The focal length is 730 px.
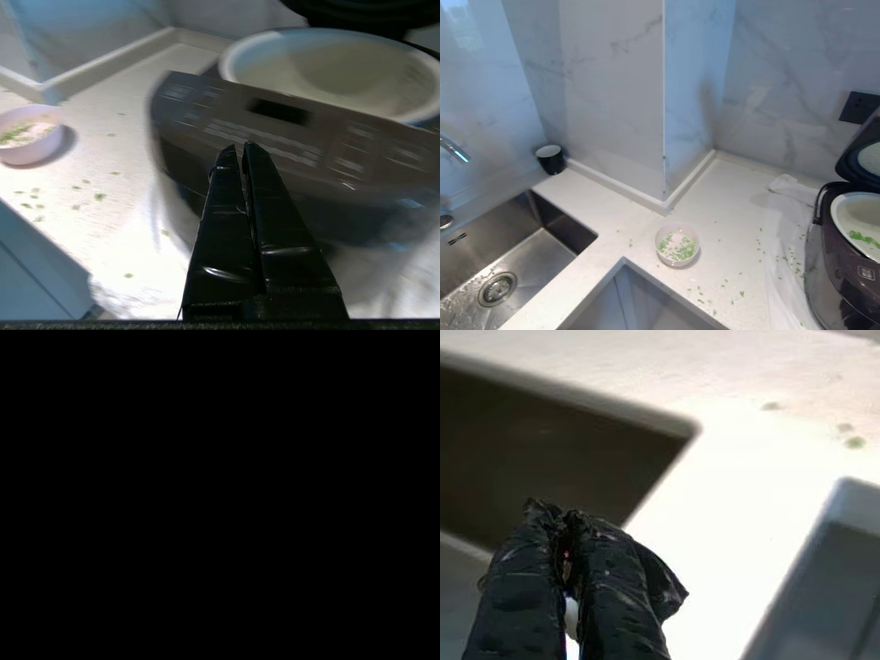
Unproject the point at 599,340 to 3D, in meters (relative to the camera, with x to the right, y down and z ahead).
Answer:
(-0.054, -0.129, 0.642)

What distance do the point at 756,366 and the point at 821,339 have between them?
6.7 centimetres

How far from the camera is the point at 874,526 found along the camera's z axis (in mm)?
530

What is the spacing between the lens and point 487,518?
27.94 inches

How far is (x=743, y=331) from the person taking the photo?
65.8cm

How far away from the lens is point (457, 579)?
70.8cm

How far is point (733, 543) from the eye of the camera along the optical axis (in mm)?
464

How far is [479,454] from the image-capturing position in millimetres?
669

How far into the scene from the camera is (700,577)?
1.444 feet

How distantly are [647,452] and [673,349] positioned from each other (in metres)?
0.099

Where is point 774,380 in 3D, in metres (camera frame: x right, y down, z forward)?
(0.081, -0.084, 0.603)

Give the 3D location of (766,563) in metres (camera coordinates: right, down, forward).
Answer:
(0.060, 0.041, 0.453)

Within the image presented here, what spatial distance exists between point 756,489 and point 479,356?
0.271 metres

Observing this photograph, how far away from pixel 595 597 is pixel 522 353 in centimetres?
54.2

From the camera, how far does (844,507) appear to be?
530 millimetres

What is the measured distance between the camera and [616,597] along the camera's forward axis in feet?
0.366
